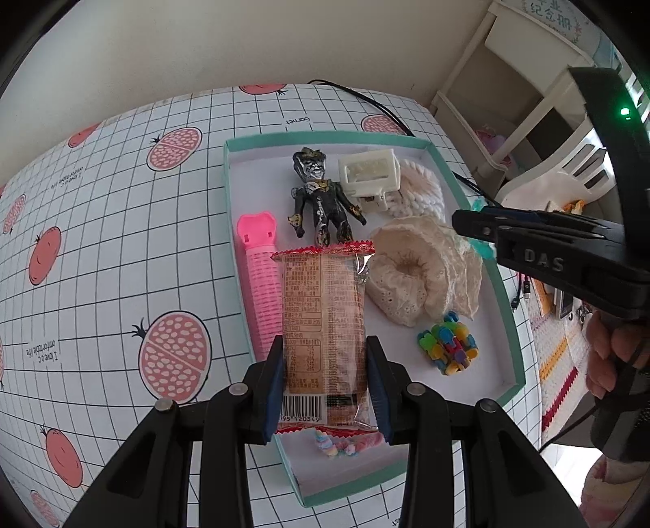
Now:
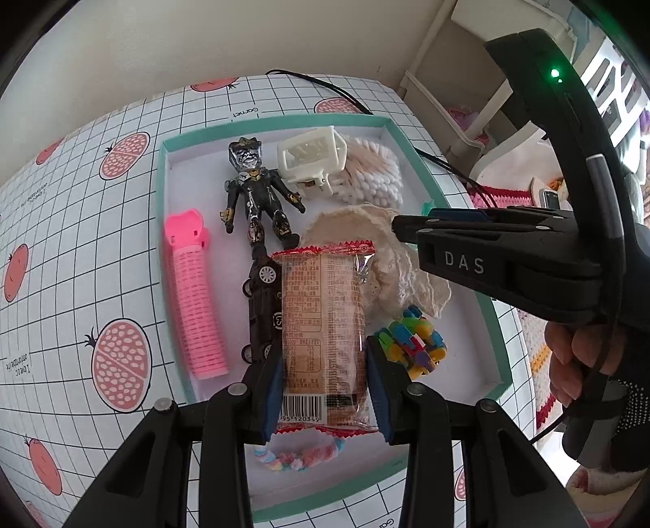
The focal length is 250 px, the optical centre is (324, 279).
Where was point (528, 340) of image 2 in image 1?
[538, 350]
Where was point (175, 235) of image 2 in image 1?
[248, 234]
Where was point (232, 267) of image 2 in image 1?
hidden
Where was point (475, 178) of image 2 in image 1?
[500, 200]
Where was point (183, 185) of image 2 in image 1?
[244, 185]
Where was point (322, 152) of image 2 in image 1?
[379, 171]
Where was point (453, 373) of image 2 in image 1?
[475, 373]
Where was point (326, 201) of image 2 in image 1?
[378, 215]
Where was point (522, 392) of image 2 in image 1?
[531, 395]
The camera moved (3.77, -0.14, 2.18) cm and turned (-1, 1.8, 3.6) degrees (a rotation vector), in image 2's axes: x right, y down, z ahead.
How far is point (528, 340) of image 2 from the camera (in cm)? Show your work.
Match in image 1: (538, 350)
Lens distortion: too large to triangulate
Depth by eye ≈ 21.5 cm
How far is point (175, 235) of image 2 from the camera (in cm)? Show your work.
Match in image 1: (248, 234)
Lens distortion: too large to triangulate
Depth by eye ≈ 13.8 cm
